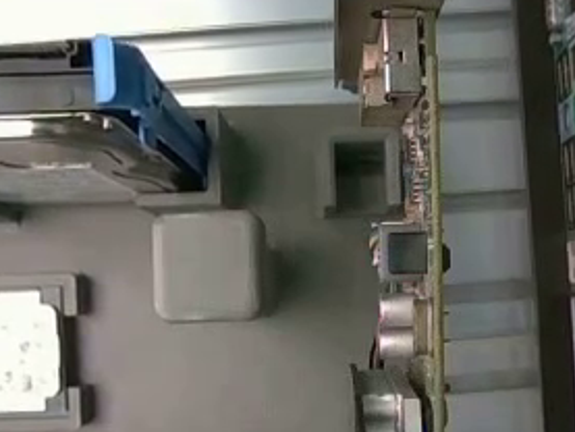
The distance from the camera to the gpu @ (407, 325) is 6 in.
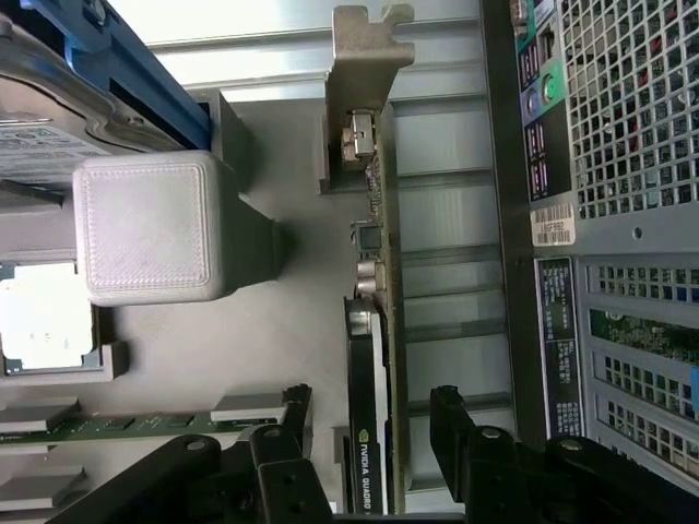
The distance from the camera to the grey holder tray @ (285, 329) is 9 in.
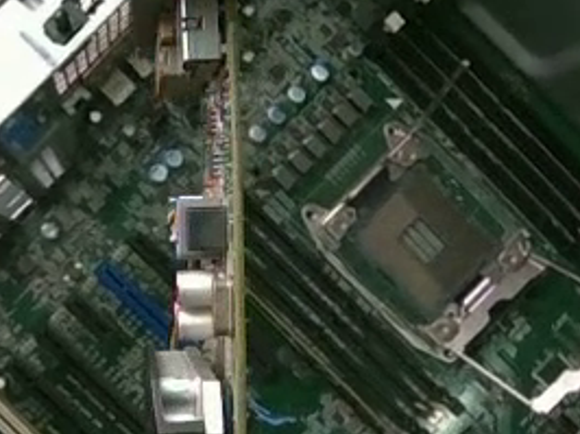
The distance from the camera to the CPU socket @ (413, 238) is 17 in.
